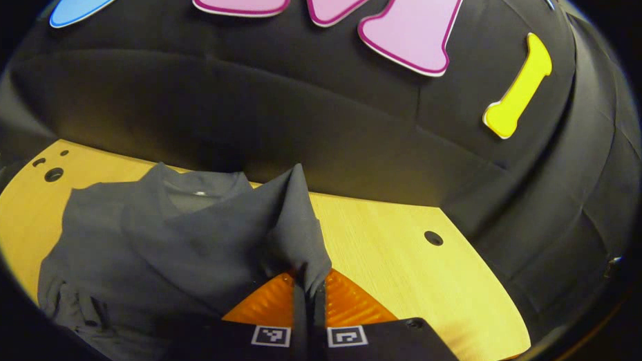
Euclidean the point at (x=172, y=65)–the sleeve seen at (x=291, y=220): 27.1cm
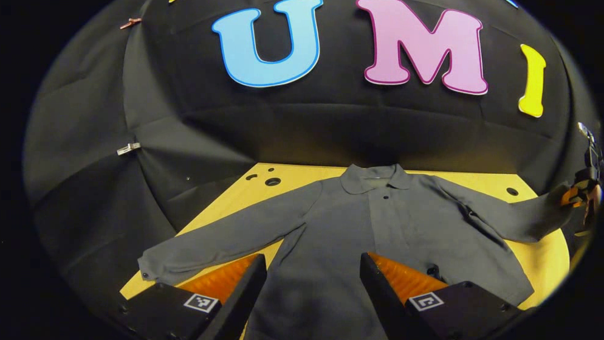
Euclidean the point at (x=465, y=217)–the garment seen at (x=349, y=239): 29.2cm
